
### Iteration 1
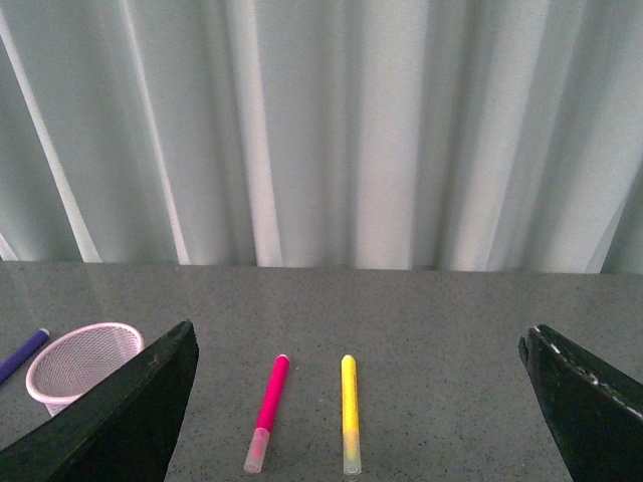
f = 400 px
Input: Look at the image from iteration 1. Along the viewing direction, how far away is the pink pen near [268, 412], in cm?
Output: 39.5 centimeters
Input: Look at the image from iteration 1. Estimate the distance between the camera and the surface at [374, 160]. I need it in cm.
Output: 56.5 centimeters

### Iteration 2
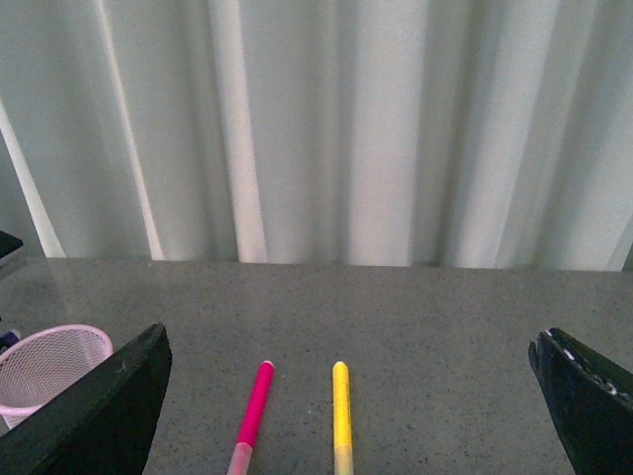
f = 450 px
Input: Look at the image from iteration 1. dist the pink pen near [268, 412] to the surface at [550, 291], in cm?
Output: 44.2 centimeters
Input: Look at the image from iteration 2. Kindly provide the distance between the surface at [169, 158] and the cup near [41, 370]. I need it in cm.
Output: 32.6 centimeters
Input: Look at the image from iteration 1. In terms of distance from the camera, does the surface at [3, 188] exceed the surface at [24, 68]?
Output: Yes
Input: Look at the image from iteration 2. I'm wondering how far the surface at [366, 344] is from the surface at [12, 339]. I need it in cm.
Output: 39.5 centimeters
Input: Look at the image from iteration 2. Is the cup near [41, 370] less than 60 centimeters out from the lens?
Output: Yes
